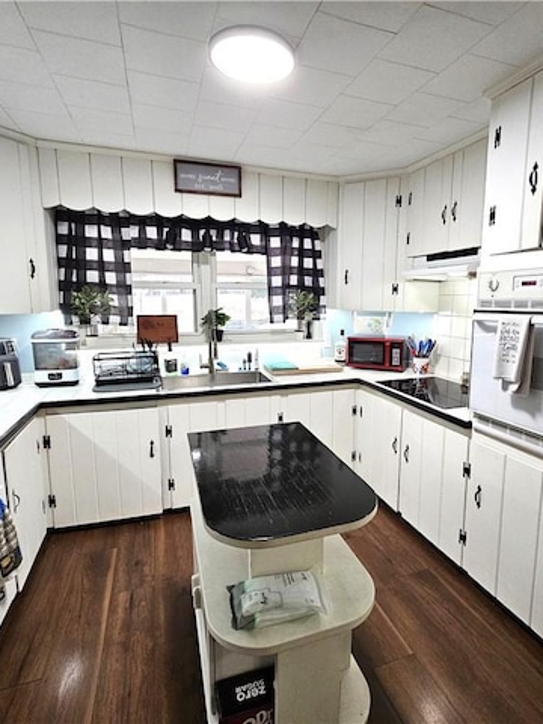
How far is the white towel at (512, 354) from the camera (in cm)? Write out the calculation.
Edge pixels: (516, 315), (510, 393)
Real span ≈ 32.5 cm
Span in pixels = √((516 - 510)² + (393 - 315)²) = 78 px
Focal length ≈ 420 px
Distance = focal length · real span / span in pixels = 420 · 32.5 / 78 = 175.0 cm
